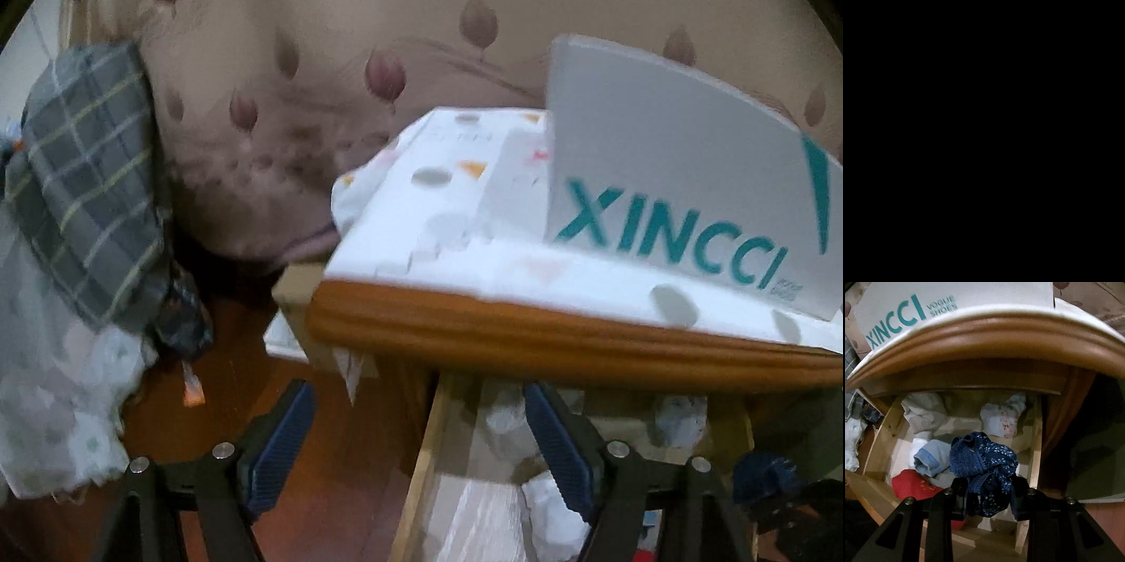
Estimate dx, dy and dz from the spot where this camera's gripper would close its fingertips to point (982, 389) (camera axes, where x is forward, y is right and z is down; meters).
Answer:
(0.032, -0.008, -0.085)

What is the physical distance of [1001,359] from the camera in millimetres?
110

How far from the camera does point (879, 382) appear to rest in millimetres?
173

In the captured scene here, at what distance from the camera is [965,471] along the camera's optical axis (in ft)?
0.345

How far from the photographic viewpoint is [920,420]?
0.282 meters

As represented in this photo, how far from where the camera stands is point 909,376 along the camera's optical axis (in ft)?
0.500

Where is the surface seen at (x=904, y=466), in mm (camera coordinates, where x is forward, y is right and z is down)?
(268, -198, 106)

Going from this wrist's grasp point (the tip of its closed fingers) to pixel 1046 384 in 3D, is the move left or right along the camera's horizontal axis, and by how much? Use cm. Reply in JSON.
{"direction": "right", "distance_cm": 5.7}

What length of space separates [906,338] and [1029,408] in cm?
25.7

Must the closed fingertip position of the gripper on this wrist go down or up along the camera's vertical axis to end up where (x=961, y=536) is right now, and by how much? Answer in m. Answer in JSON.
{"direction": "down", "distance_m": 0.101}

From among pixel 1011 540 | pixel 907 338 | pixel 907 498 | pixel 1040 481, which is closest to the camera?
pixel 907 498

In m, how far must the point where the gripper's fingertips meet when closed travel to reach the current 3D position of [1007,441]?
0.135

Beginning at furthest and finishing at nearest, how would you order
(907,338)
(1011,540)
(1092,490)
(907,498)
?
(1092,490), (1011,540), (907,338), (907,498)

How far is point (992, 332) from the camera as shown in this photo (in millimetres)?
68

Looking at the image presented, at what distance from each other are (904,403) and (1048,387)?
0.278 metres

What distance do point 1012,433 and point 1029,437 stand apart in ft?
0.120

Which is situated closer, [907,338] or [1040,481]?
[907,338]

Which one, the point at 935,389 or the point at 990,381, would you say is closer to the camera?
the point at 990,381

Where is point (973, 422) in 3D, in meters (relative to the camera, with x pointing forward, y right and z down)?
(0.294, -0.025, 0.002)

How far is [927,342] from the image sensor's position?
0.267 feet

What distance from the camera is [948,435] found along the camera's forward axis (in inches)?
10.82

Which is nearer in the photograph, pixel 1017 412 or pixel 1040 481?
pixel 1017 412

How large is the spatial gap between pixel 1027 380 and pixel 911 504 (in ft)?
0.466

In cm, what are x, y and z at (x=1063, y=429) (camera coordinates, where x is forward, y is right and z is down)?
(17.1, 11.4, 0.9)

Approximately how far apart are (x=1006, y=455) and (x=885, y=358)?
15.4cm

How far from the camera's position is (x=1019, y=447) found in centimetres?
24.3

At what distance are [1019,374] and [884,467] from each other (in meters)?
0.375
